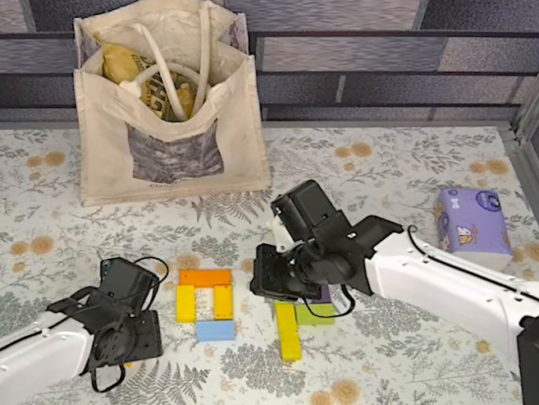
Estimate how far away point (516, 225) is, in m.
1.083
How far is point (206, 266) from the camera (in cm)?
102.8
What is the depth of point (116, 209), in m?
1.106
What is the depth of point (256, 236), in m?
1.069
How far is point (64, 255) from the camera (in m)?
1.036
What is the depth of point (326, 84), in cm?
120.9
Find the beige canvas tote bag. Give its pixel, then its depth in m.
(169, 94), 0.974 m
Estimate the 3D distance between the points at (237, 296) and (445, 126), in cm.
60.1
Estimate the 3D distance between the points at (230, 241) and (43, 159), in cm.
41.8
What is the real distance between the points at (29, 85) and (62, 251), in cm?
36.9
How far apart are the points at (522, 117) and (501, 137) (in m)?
0.074
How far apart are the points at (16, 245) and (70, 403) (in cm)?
31.1
